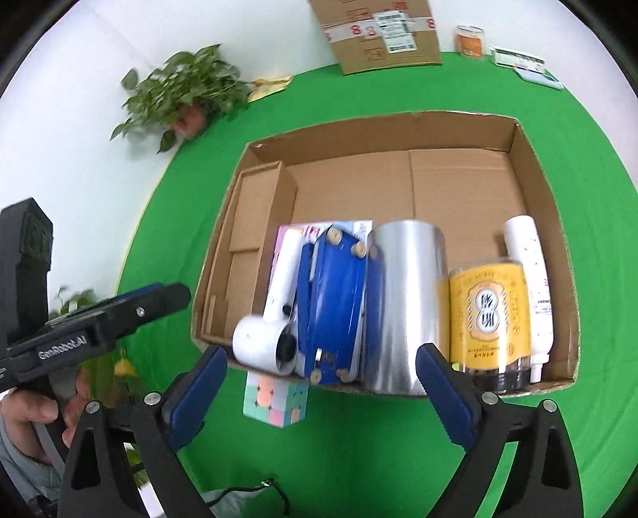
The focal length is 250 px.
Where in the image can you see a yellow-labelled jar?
[488,314]

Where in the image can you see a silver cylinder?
(403, 302)

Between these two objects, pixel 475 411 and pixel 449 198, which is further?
pixel 449 198

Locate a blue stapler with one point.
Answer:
[333,302]

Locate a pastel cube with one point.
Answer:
(275,404)

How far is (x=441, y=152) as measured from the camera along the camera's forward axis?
0.261 metres

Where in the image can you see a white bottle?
(528,271)

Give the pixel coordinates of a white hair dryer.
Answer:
[275,307]

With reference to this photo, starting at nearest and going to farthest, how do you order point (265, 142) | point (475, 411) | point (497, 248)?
1. point (475, 411)
2. point (497, 248)
3. point (265, 142)

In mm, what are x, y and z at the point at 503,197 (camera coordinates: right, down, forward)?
(204, -90, 219)

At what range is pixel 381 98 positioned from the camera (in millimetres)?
343

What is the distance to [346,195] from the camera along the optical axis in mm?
287

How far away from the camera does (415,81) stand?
33.6cm

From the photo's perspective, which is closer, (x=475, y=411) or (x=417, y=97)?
(x=475, y=411)

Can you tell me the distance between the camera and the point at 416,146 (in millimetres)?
270

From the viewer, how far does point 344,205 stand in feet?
0.931

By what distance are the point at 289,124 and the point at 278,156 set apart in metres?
0.136

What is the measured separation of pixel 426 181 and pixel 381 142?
78 millimetres

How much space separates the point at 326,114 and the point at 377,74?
6.71 inches

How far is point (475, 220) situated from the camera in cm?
22.1

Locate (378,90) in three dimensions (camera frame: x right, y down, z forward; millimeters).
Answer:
(98, -342, 354)

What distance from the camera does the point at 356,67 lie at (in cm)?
40.7
